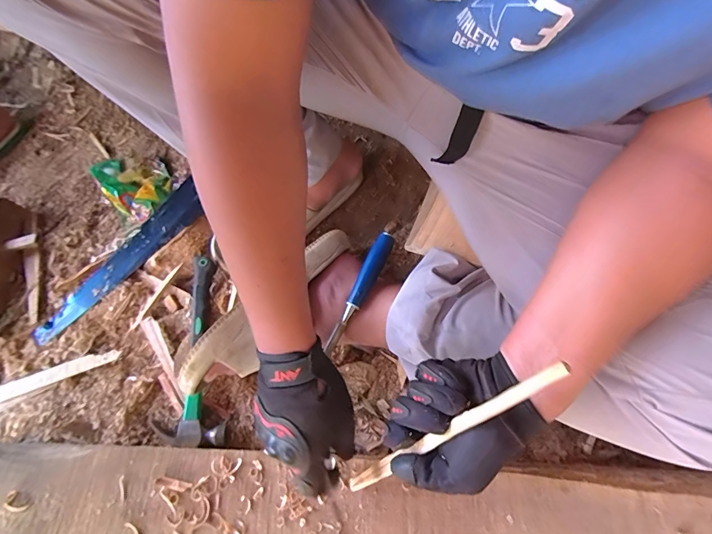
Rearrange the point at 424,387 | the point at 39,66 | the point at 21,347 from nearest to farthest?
the point at 424,387, the point at 21,347, the point at 39,66

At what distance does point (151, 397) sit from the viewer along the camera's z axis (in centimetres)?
53.3

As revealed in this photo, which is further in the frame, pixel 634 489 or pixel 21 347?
pixel 21 347

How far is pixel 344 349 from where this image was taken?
0.554 m

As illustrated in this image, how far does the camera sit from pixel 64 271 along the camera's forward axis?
0.615 m

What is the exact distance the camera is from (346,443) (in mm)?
402

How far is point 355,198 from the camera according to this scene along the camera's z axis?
672 millimetres

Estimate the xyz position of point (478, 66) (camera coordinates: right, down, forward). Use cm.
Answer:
(8.8, -14.4, 27.8)

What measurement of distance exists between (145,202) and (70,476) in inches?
16.17

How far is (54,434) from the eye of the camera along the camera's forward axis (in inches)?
19.80

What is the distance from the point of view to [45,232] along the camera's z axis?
637 millimetres

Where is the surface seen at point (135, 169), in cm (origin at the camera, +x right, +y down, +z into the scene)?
(-38.9, -17.2, 68.3)

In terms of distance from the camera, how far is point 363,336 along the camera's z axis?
1.675ft

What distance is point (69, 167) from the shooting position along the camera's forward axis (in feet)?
2.333

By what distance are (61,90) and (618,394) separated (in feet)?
3.459

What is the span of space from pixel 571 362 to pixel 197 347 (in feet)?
1.244

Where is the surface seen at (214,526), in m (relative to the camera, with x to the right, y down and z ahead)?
(-0.157, 0.289, 0.430)

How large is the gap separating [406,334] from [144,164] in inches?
21.96

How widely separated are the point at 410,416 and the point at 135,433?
380 mm

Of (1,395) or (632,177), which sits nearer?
(632,177)

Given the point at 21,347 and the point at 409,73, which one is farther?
the point at 21,347

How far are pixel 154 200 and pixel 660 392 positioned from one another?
2.387ft

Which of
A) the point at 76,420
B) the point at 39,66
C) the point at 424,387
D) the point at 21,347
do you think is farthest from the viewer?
the point at 39,66
